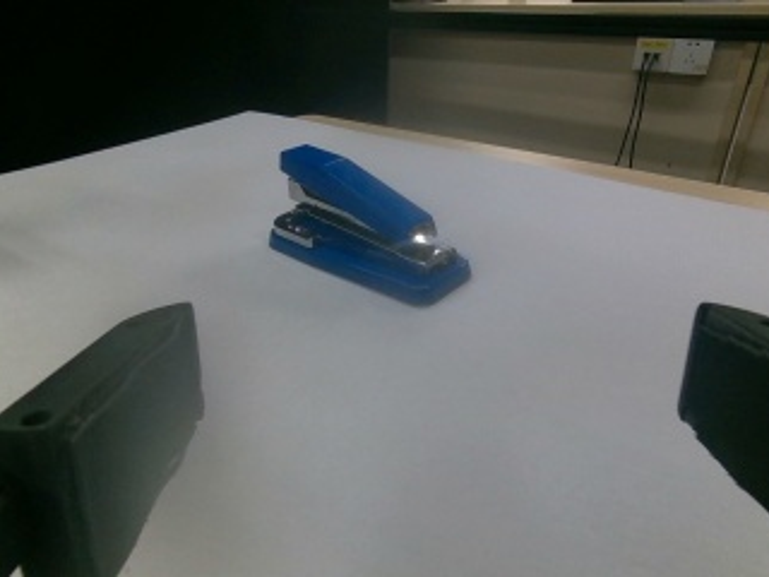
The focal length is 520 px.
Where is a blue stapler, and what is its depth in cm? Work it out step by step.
Location: (354, 229)
Opposite edges: (350, 278), (386, 186)
Span in the image = sqrt((386 - 350)^2 + (278 - 186)^2) = 99 px
Real span: about 5.7 cm
Depth = focal length * real span / span in the image = 520 * 5.7 / 99 = 29.9 cm
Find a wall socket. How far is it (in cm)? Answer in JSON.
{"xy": [683, 54], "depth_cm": 124.4}
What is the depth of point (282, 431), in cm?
20.6
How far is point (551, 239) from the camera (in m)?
0.34
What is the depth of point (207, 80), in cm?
94.0
